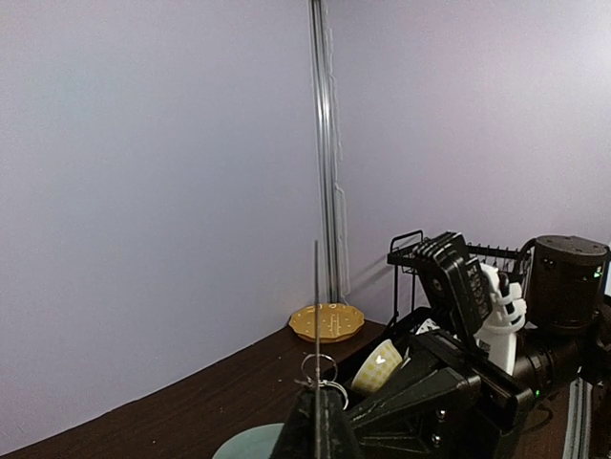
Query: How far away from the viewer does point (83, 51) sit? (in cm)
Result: Looks like 39.6 centimeters.
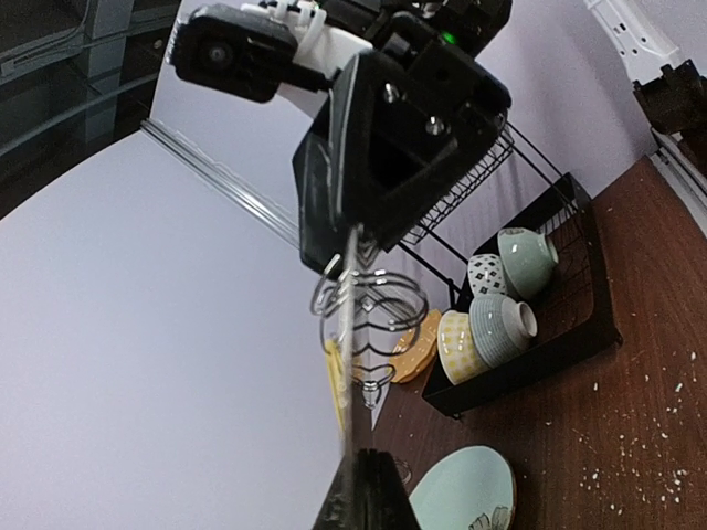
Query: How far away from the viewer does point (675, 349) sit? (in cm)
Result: Looks like 26.6 centimeters.
